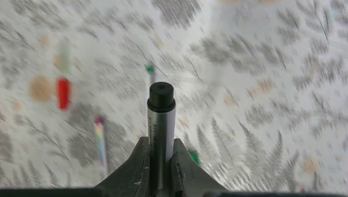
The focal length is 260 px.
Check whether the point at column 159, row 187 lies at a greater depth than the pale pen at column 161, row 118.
Yes
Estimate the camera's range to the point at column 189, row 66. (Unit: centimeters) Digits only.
30.8
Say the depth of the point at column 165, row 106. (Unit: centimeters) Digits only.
10.3
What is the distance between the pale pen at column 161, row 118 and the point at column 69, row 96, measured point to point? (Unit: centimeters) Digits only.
28.8
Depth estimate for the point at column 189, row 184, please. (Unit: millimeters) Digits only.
80
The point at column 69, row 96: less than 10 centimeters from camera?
No
